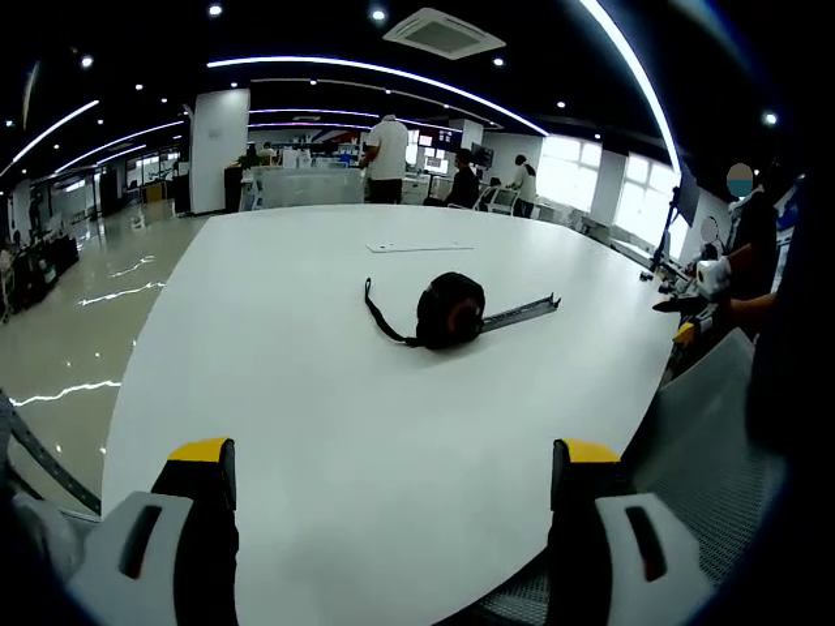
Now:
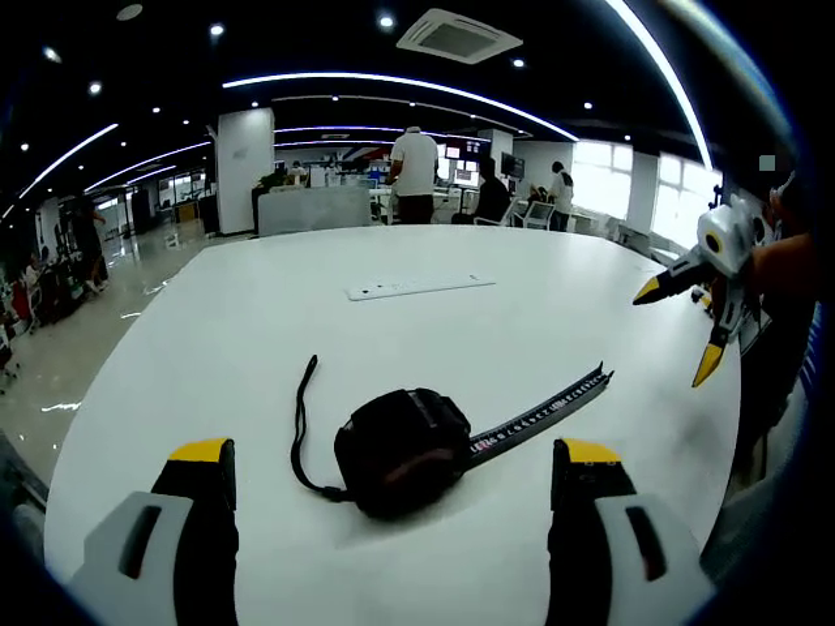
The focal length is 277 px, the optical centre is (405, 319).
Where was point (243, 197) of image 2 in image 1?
[216, 177]
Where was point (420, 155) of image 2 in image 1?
[395, 142]
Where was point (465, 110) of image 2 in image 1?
[439, 100]
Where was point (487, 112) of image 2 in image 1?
[461, 103]
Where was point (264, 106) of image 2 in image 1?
[242, 86]
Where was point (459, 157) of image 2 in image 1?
[431, 145]
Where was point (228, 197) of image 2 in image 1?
[202, 177]
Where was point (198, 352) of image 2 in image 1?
[262, 282]
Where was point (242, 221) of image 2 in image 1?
[214, 200]
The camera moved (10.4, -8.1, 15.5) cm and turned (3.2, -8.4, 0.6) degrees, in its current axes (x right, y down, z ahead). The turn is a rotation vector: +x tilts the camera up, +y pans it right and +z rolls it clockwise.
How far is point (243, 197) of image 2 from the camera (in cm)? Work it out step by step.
Match in image 1: (216, 177)
Lens distortion: too large to triangulate
Depth ≈ 444.1 cm
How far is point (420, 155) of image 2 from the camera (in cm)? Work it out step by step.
Match in image 1: (395, 142)
Lens distortion: too large to triangulate
Depth ≈ 260.1 cm
